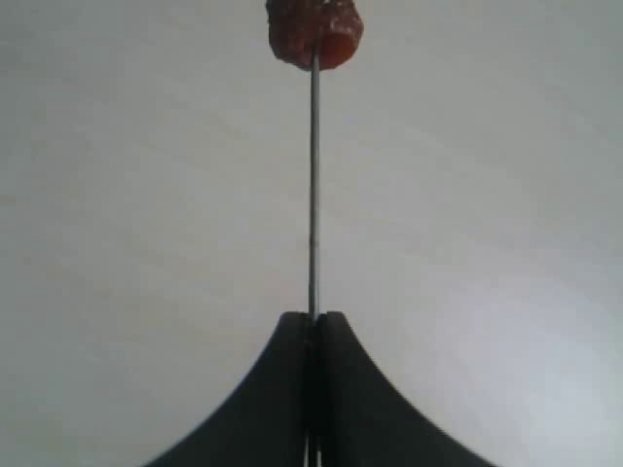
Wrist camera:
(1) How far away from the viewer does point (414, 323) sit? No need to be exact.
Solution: 33 cm or so.
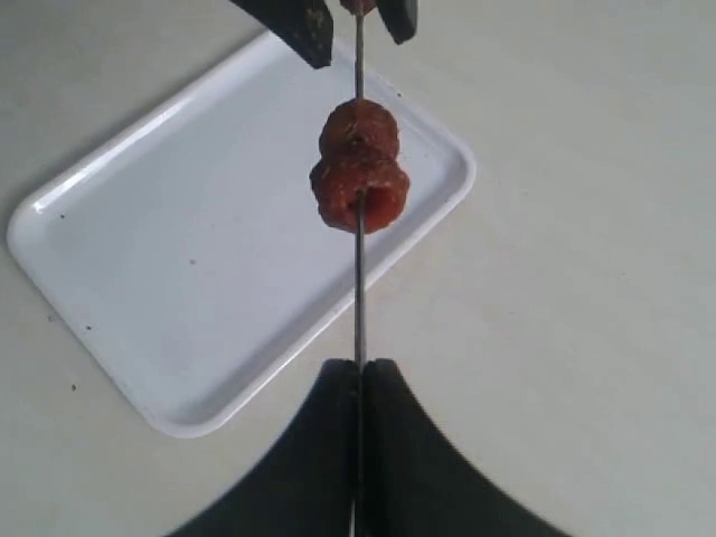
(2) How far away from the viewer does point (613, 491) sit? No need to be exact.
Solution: 30 cm or so.
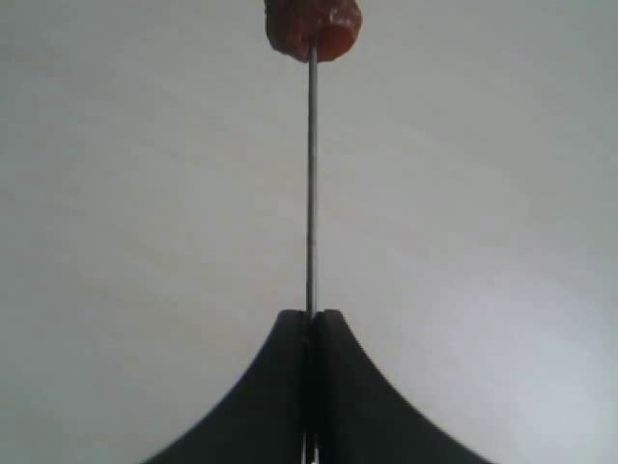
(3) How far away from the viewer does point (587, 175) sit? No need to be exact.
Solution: 38 cm or so.
